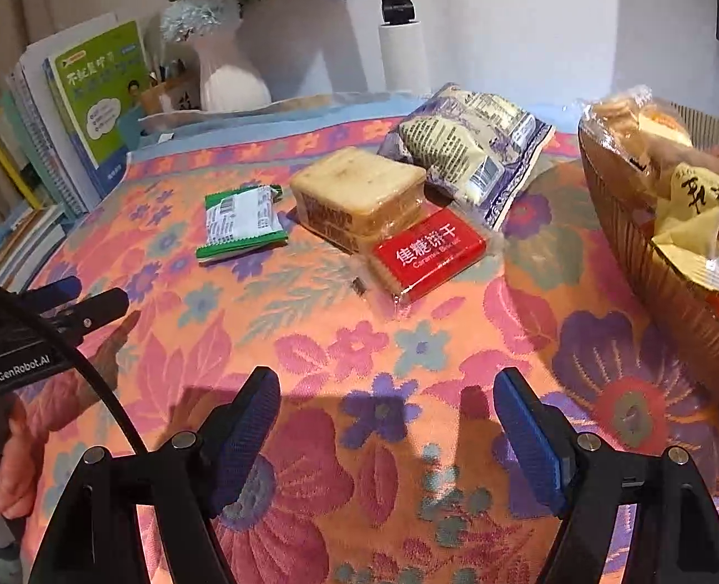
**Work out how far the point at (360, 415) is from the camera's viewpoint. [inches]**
Around 5.5 in.

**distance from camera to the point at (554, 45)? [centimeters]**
Around 28.1 cm.

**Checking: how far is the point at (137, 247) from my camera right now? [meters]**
Around 0.272 m.

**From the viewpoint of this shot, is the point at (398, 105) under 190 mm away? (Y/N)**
N.

